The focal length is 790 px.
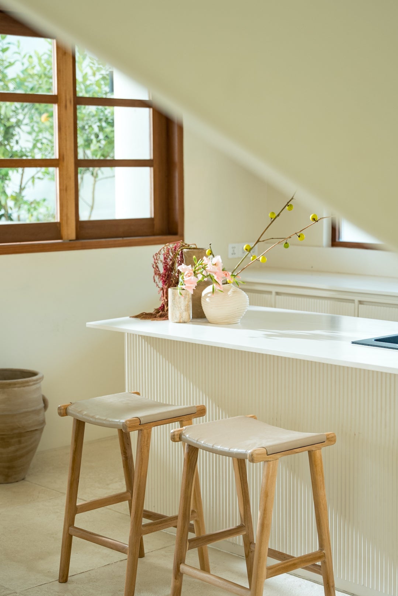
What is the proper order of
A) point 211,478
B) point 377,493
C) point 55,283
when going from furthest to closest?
point 55,283, point 211,478, point 377,493

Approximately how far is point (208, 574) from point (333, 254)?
3389mm

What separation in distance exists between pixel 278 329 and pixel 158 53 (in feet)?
9.81

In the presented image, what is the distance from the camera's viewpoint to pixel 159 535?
3.45m

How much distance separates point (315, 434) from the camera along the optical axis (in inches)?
99.7

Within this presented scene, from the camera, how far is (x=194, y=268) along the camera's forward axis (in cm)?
336

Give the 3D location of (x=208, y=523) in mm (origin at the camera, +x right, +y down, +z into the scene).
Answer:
(39, 928, 3276)

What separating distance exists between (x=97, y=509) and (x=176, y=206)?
2267 mm

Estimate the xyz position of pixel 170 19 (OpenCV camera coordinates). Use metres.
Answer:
(-0.01, -0.09, 0.25)

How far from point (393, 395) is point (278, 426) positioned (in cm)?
54

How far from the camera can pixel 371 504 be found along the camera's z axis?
274 centimetres

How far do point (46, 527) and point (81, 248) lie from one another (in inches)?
72.5

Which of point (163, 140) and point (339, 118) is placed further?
point (163, 140)

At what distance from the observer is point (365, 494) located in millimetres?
2758

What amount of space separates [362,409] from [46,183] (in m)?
2.71

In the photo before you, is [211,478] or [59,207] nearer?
[211,478]

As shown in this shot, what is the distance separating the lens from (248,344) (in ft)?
9.41

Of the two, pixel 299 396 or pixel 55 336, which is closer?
pixel 299 396

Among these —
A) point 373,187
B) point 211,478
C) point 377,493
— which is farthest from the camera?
point 211,478

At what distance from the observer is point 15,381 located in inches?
159

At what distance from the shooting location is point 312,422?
2.93 meters

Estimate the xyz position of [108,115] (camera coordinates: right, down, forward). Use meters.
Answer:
(-0.57, -1.16, 5.00)

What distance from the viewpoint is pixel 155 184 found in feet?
17.2
